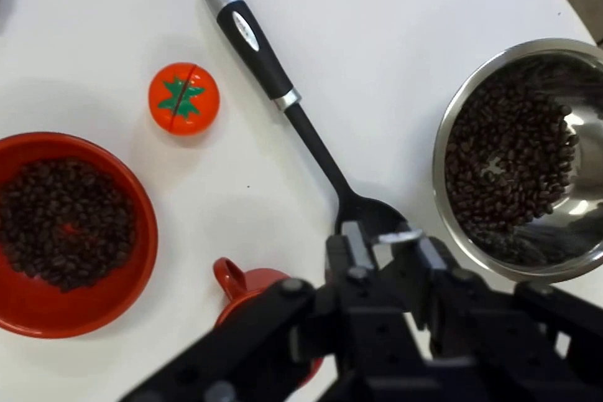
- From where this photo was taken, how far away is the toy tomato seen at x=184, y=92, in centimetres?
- Roughly 36.4 cm from the viewpoint.
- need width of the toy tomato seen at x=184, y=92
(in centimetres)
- I'd say 5.6 cm.
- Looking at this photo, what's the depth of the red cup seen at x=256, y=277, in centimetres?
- 41.3 cm or so.
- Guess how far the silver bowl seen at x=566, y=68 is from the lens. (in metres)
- Around 0.388 m.
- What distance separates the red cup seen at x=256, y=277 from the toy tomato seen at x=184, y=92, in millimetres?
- Roughly 171 mm.
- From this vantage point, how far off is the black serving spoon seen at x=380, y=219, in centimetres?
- Depth: 41.3 cm.
